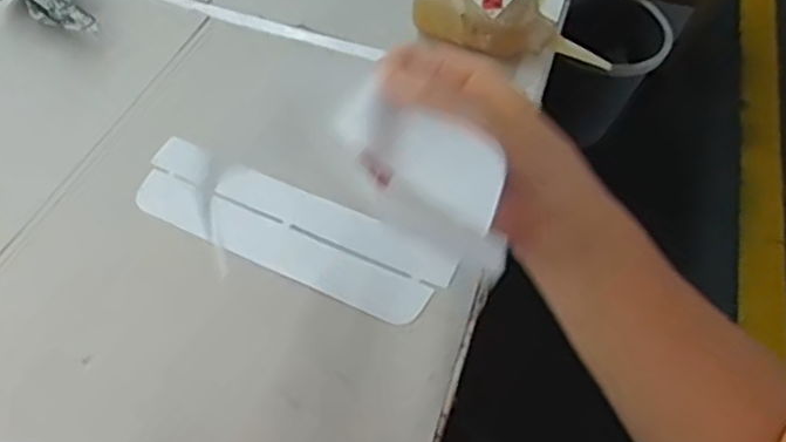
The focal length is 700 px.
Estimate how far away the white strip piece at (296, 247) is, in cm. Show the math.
Opposite edges: (138, 190), (423, 311)
True size ≈ 20.9 cm
Size in the image = √((423 − 138)² + (311 − 190)²) = 310 px
Distance = focal length × true size / size in the image = 700 × 20.9 / 310 = 47.2 cm
